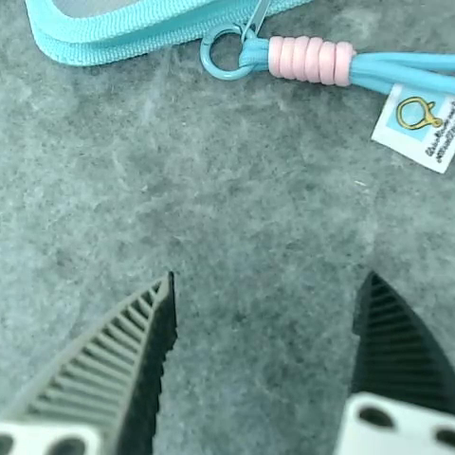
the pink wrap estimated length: 2.8 cm
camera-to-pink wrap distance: 14.7 cm
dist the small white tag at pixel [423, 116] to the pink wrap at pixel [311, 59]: 4.3 cm
